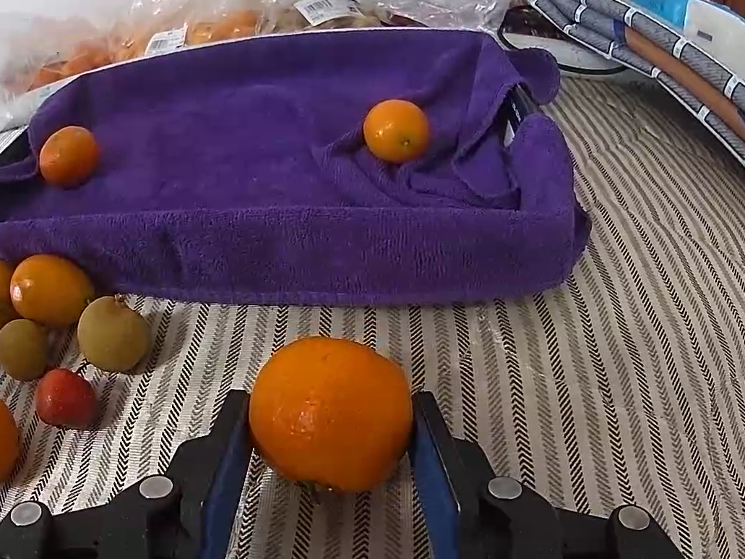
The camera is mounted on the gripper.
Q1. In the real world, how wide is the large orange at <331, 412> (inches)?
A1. ~1.5 in.

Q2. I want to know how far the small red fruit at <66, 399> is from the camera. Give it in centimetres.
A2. ~12.7 cm.

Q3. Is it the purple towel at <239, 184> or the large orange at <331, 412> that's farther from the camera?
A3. The purple towel.

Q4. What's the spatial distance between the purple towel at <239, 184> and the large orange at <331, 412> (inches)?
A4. ~5.8 in.

